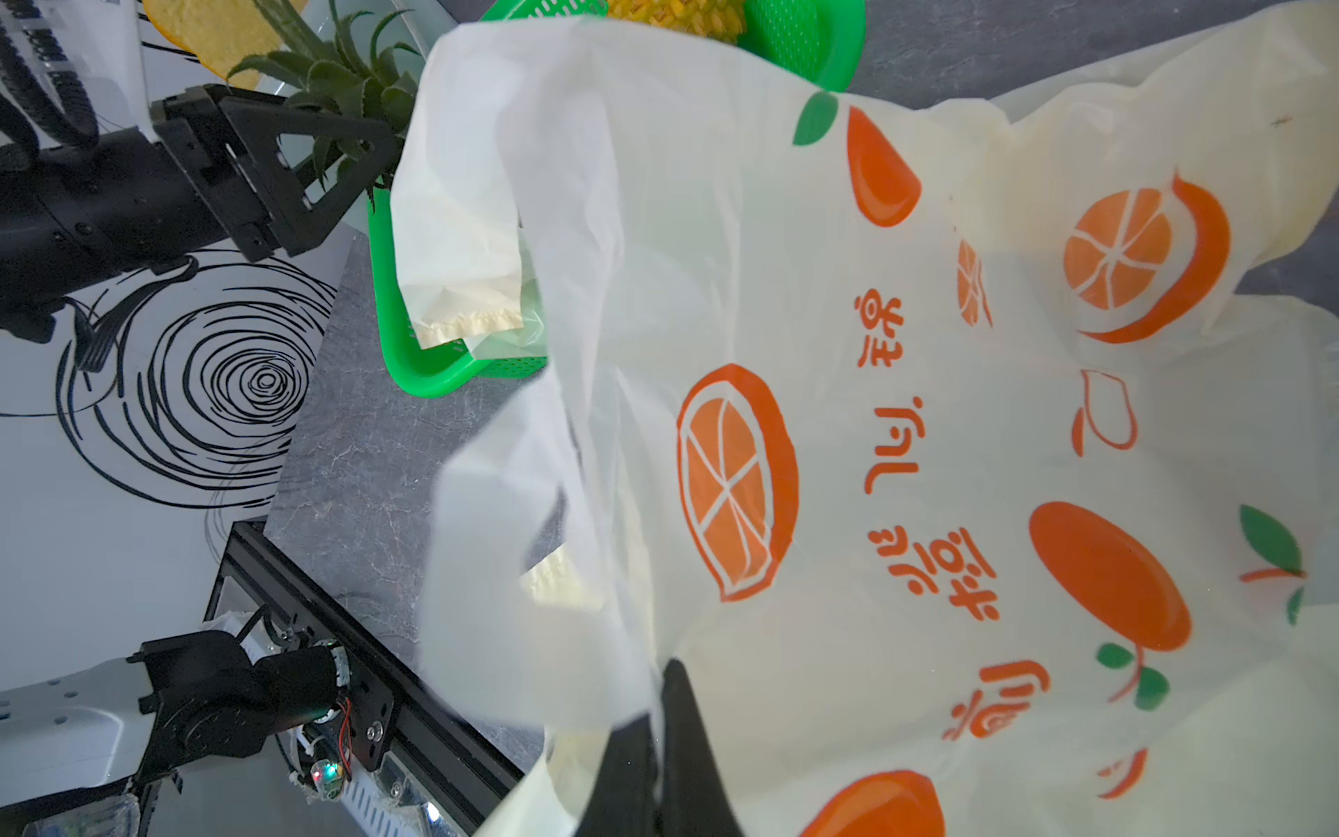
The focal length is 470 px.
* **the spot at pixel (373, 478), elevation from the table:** 0 millimeters
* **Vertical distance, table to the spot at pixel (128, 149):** 250 millimeters
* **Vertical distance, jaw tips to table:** 211 millimeters
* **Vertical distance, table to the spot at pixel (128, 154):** 250 millimeters
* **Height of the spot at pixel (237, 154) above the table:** 223 millimeters
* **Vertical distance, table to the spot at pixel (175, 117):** 244 millimeters
